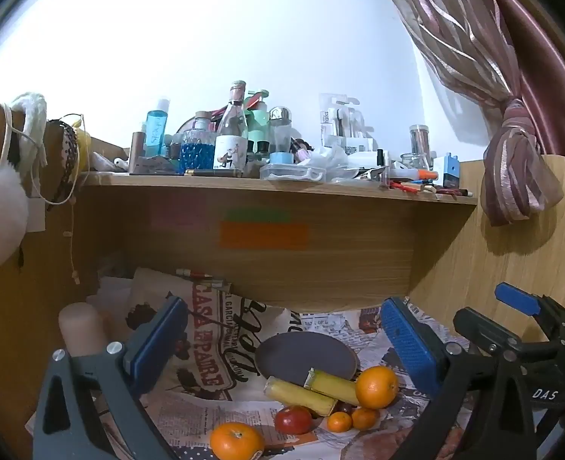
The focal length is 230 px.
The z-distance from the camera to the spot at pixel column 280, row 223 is 53.8 centimeters.
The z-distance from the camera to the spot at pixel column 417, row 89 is 54.9 centimeters.
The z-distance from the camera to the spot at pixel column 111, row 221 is 42.7 centimeters.
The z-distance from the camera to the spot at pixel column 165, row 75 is 45.7 centimeters.
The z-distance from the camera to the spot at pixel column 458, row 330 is 11.0 centimeters.
